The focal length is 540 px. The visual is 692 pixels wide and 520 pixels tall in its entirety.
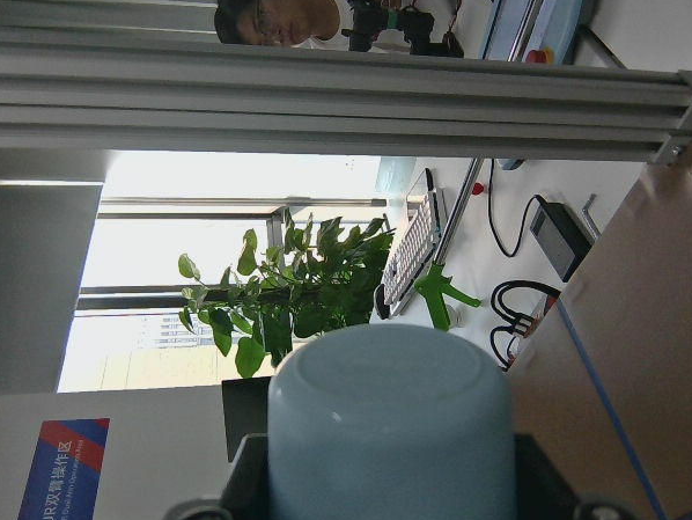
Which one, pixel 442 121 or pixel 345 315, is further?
pixel 345 315

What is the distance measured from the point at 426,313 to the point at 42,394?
2.159 meters

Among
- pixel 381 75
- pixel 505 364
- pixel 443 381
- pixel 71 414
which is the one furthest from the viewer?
pixel 71 414

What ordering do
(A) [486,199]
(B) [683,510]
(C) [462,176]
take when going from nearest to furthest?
(B) [683,510], (A) [486,199], (C) [462,176]

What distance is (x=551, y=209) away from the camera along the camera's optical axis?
0.695m

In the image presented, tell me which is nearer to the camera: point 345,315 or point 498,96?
point 498,96

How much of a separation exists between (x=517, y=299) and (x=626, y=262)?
0.300 metres

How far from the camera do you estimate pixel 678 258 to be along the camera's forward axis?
0.422 metres

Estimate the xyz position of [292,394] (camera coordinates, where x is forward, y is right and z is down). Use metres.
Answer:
(0.117, -0.012, 0.029)

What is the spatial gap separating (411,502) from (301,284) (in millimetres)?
2947

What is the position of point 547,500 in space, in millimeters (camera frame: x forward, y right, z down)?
(120, 45, 54)

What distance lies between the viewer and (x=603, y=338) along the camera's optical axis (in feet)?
1.682

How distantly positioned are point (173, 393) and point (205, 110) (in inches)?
100.31

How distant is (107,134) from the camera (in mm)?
332

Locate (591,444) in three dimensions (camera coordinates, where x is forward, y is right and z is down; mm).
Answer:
(531, 244, 183)

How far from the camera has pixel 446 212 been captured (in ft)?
3.579

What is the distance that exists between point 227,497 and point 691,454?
42.5 centimetres

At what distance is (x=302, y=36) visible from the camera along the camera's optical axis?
135.1cm

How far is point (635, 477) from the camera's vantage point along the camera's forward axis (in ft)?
1.547

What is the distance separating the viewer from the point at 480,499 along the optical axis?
11.0 cm

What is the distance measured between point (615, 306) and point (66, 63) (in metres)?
0.473

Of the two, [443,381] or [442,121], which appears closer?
[443,381]

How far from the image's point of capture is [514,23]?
76.9 centimetres
